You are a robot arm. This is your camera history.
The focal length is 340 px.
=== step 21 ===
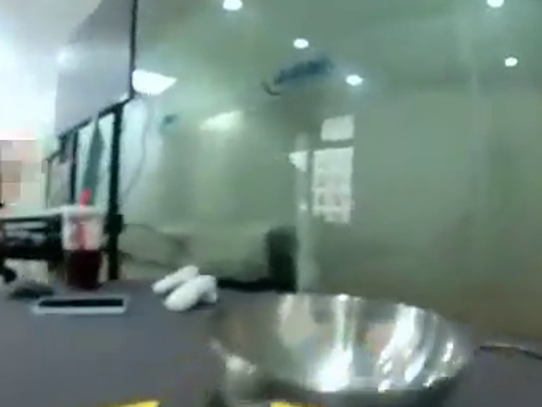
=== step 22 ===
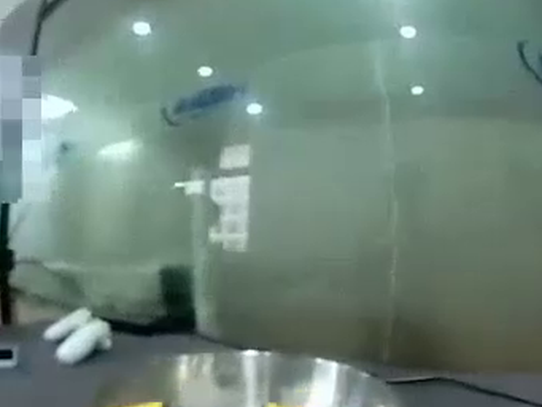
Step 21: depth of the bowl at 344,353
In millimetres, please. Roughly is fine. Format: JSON {"result_mm": 267}
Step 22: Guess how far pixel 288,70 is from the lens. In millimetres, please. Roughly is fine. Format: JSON {"result_mm": 648}
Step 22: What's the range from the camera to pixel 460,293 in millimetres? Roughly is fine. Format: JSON {"result_mm": 459}
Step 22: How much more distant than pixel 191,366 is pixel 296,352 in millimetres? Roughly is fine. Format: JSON {"result_mm": 351}
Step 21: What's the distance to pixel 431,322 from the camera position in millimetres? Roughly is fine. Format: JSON {"result_mm": 250}
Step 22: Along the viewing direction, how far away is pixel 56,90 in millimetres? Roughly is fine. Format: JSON {"result_mm": 1094}
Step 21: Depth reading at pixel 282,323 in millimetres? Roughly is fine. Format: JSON {"result_mm": 286}
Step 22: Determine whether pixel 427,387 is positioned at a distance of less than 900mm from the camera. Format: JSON {"result": true}
